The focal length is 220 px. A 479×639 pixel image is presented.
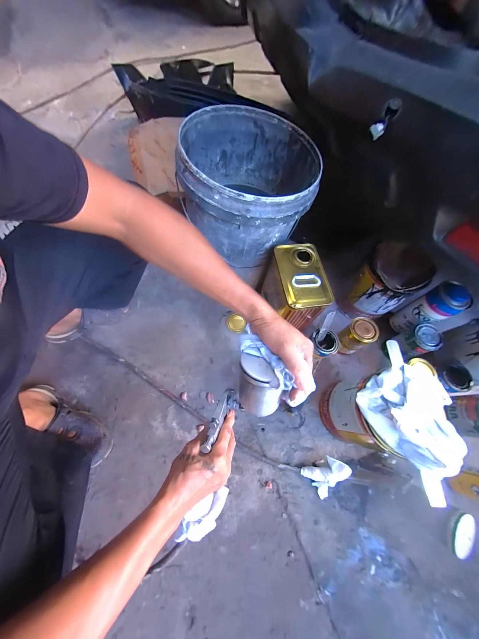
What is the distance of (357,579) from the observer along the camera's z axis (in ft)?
1.55

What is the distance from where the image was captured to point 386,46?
0.38 m

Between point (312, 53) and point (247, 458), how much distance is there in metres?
0.87

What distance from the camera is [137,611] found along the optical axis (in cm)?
44.2

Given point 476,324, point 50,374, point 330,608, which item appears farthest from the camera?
point 50,374

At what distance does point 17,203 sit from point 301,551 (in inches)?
30.67

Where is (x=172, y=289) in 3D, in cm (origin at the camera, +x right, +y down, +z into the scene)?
(-22.5, -9.8, 72.6)

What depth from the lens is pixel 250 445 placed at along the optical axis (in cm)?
56.5

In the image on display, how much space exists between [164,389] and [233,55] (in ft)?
5.83

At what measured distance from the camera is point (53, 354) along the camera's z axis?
65.4cm

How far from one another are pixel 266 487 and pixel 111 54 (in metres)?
2.19

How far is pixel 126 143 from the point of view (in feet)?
3.15

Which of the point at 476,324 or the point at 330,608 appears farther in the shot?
the point at 476,324

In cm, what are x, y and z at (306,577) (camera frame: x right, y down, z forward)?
(14.7, 57.1, 46.9)

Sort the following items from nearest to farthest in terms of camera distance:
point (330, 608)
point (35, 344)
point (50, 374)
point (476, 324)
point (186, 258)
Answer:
point (186, 258)
point (35, 344)
point (330, 608)
point (476, 324)
point (50, 374)

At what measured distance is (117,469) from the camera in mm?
540

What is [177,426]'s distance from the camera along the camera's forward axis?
23.06 inches

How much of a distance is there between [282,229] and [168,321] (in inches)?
16.75

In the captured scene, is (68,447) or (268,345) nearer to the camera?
(268,345)

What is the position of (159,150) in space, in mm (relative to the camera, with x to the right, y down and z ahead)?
(-239, -496, 653)

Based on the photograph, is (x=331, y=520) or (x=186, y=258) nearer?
(x=186, y=258)

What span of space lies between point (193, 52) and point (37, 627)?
2.21 meters

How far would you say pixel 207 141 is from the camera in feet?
1.76
